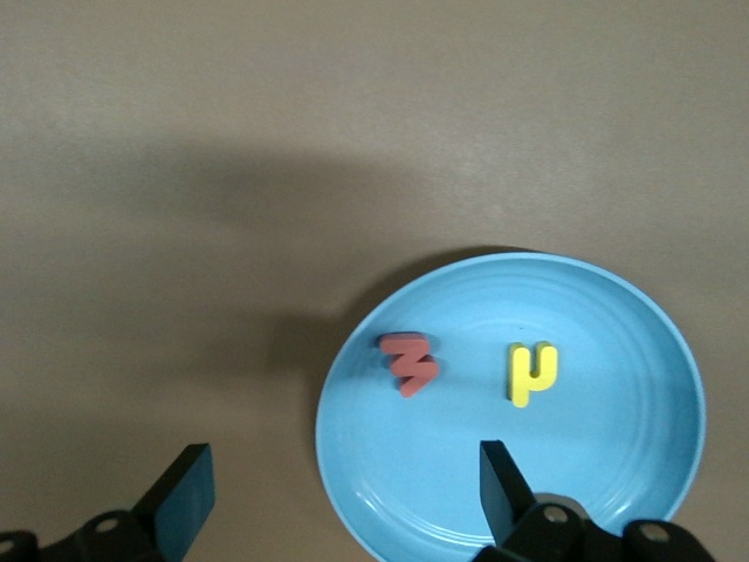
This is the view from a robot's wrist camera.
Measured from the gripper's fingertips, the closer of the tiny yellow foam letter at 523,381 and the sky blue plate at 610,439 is the tiny yellow foam letter.
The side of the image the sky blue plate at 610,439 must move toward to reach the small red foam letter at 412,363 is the left.
